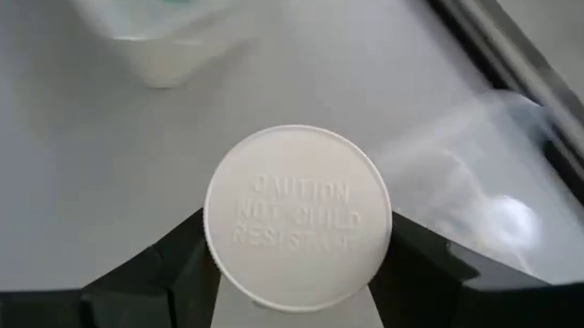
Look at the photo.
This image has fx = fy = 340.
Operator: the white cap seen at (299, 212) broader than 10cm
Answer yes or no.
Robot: no
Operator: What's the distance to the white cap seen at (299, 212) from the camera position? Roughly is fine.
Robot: Roughly 0.08m.
